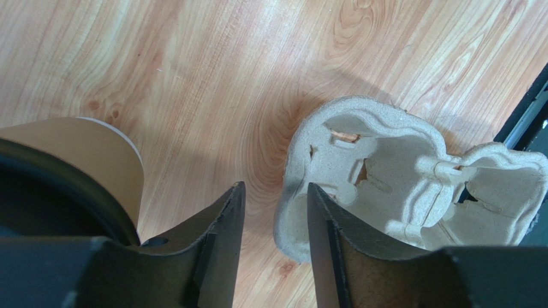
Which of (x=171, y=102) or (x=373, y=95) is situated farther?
(x=373, y=95)

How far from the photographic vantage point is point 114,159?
0.384 feet

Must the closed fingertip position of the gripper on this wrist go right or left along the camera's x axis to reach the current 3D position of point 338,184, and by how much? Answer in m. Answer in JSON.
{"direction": "right", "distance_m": 0.044}

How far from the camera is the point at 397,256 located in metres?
0.061

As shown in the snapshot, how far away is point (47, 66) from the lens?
0.463 feet

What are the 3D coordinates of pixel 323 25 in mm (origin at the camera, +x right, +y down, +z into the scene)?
(28, -80, 168)

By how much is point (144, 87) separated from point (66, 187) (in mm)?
93

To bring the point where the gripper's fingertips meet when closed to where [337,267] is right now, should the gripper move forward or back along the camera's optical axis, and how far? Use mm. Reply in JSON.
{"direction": "back", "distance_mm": 76}

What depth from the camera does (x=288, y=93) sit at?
0.582 feet

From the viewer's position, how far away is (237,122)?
0.576 feet

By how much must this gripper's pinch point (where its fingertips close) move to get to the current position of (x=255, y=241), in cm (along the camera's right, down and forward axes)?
(-1.6, 4.5, 6.1)

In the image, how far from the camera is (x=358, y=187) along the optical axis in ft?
0.673

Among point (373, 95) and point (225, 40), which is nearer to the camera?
point (225, 40)

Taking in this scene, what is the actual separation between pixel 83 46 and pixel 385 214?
0.198 m

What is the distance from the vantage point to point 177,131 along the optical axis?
6.63 inches

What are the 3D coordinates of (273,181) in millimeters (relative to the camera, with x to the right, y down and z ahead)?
(-3, 17, 196)

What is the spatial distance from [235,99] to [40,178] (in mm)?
112

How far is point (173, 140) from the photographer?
0.556 ft

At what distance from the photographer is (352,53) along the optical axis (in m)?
0.179

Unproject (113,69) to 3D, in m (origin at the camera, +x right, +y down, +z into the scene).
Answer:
(-0.089, -0.047, 0.149)

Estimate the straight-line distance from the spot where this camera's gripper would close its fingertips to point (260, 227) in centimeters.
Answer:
6.8

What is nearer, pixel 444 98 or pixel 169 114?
pixel 169 114

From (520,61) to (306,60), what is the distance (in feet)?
0.581

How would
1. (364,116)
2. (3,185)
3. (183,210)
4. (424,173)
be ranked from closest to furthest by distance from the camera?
(3,185) → (364,116) → (424,173) → (183,210)

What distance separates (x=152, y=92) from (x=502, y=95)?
0.261m

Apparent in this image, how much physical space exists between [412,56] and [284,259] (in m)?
0.178

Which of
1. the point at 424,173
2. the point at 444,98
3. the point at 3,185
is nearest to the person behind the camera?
the point at 3,185
